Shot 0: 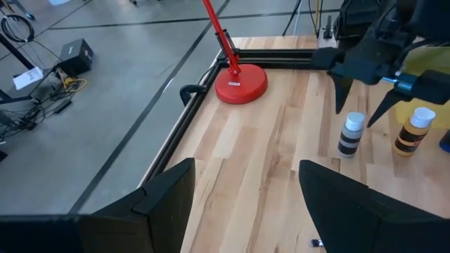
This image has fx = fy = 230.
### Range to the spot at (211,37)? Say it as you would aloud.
two hundred sixty-four centimetres

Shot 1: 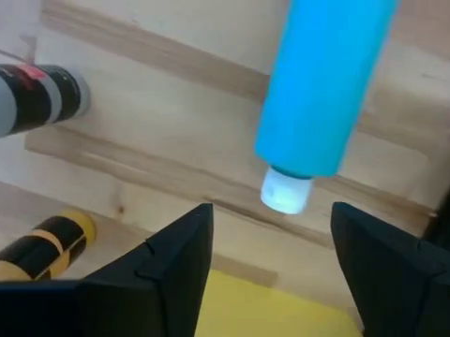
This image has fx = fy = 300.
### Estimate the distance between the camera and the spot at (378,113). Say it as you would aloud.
eighteen centimetres

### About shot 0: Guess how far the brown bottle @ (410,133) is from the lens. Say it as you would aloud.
thirty-eight centimetres

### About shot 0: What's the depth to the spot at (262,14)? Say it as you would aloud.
two hundred seventy-four centimetres

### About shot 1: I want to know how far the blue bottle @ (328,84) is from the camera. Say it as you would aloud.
fourteen centimetres

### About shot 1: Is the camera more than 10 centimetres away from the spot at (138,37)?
yes

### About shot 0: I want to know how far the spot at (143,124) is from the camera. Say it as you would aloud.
one hundred ninety-three centimetres

